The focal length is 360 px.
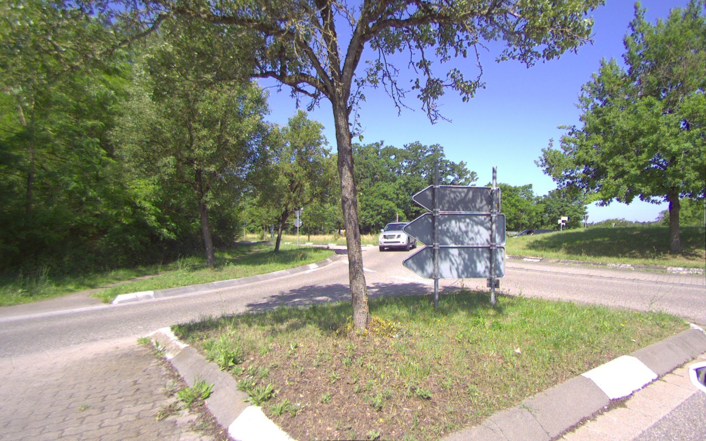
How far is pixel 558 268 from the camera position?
1174 centimetres

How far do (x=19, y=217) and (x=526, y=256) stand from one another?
1718 centimetres

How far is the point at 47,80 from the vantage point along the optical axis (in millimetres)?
2805

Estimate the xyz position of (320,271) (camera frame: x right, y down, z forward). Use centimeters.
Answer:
(-119, 156, 1226)

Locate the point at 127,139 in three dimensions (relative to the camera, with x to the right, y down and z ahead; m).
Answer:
(-6.36, -2.25, 10.10)

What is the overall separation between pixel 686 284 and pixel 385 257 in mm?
10356

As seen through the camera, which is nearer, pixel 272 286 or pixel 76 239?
pixel 272 286

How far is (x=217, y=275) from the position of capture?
1058 centimetres

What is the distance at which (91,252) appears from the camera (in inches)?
514

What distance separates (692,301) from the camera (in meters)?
7.04

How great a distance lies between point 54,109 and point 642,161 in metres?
20.0

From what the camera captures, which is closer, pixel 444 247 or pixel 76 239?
pixel 444 247

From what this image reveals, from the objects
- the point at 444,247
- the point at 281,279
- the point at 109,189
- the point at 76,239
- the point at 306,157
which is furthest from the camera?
the point at 306,157

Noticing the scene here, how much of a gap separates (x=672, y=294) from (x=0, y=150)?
762 inches

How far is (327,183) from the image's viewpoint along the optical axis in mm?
4053

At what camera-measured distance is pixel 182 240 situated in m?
19.5

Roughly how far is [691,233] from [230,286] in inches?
708

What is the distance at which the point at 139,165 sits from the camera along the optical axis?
33.9 feet

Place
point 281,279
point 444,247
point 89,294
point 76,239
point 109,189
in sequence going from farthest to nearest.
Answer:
point 76,239
point 109,189
point 281,279
point 89,294
point 444,247

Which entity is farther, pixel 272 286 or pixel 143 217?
pixel 143 217

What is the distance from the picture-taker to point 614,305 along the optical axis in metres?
5.87

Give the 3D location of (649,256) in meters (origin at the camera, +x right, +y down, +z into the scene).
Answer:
(9.99, 1.09, 12.32)

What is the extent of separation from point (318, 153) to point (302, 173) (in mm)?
1254
